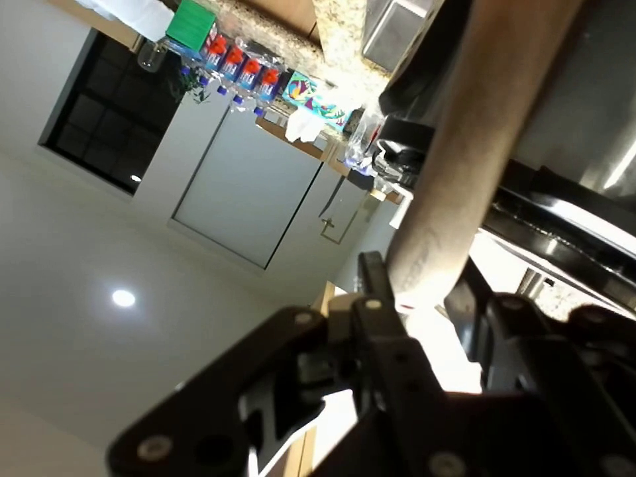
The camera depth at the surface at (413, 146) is 27.6 cm.
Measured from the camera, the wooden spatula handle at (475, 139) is 13.4 cm away.
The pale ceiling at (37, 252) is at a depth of 474.5 cm.
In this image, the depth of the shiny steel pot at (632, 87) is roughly 22.2 cm.
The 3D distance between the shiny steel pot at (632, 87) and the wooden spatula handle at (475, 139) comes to 14.1 cm.
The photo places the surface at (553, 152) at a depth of 23.1 cm.
